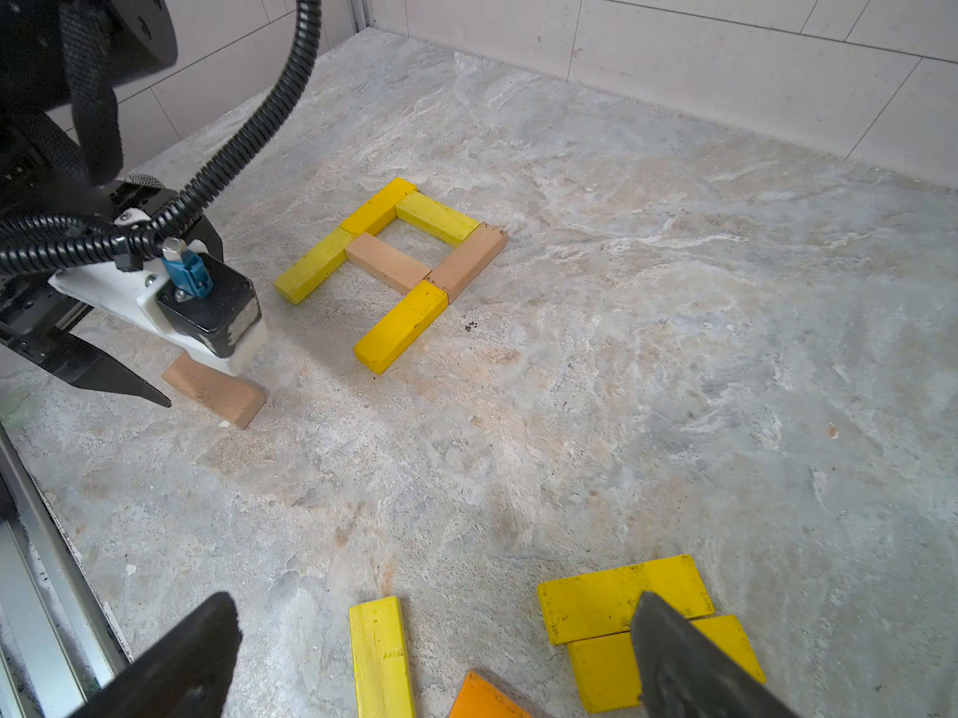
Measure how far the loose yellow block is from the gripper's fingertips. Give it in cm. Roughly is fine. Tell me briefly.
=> The loose yellow block is located 17 cm from the end effector's fingertips.
